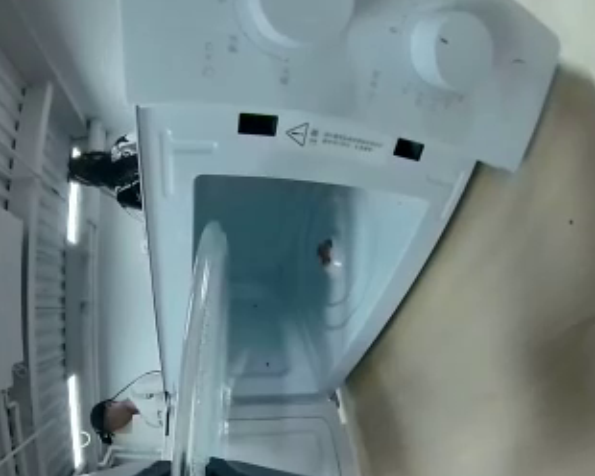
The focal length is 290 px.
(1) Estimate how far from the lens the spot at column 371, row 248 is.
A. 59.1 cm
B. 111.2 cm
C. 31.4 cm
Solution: C
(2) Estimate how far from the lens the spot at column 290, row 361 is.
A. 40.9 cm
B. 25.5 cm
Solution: A
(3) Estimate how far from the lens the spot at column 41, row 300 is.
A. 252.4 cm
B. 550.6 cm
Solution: A
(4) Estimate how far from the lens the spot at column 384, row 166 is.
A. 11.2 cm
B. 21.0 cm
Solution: B
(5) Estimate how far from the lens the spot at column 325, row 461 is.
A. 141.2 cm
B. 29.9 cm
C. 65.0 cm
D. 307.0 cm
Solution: B
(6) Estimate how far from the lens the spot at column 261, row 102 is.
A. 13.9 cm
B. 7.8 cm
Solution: A
